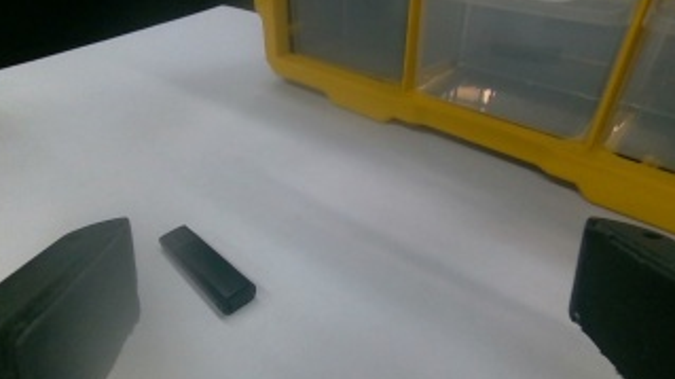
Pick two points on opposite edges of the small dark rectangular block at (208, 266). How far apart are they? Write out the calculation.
True size ≈ 1.6 cm
Opposite edges: (196, 279), (220, 255)
Size in pixels = sqrt((220 - 196)^2 + (279 - 255)^2) = 34 px
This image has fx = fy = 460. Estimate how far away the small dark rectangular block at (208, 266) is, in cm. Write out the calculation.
Depth = focal length * true size / size in pixels = 460 * 1.6 / 34 = 21.6 cm
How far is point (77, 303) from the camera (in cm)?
7.0
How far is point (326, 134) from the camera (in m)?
0.324
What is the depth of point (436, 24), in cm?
28.3
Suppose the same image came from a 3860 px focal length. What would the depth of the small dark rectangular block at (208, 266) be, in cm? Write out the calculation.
Depth = focal length * true size / size in pixels = 3860 * 1.6 / 34 = 181.6 cm
